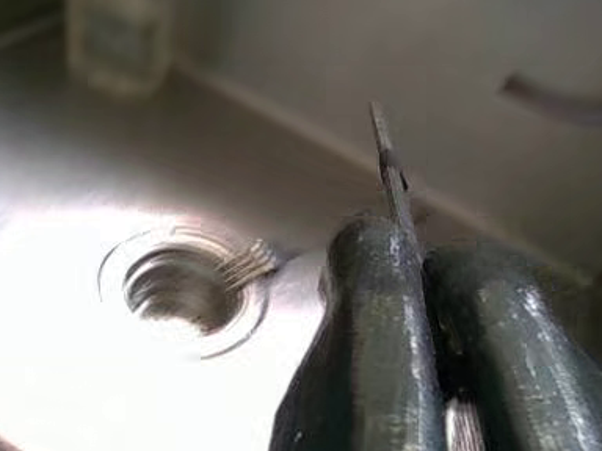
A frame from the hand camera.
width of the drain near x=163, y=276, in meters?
roughly 0.108 m
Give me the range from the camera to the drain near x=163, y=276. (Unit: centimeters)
Depth: 42.5 cm.
